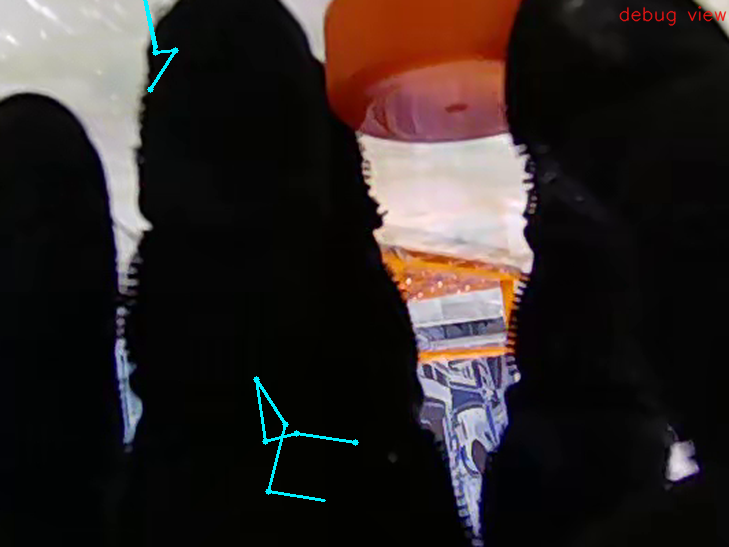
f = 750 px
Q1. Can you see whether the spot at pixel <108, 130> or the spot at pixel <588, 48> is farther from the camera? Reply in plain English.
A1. the spot at pixel <108, 130>

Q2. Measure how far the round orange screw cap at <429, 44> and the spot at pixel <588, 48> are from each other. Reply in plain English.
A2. Close to 2.0 centimeters.

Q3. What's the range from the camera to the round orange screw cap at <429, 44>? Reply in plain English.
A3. Somewhere near 9.0 centimeters.

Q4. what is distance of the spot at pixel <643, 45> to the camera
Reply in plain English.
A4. 7.7 centimeters.

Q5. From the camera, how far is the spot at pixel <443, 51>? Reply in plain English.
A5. I'd estimate 9.0 centimeters.

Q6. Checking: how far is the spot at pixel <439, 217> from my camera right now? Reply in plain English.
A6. I'd estimate 30.5 centimeters.

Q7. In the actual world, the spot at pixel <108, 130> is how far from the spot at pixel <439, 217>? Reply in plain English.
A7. I get 15.9 centimeters.

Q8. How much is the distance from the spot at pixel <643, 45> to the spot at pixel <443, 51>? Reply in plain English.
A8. The distance is about 2.4 centimeters.

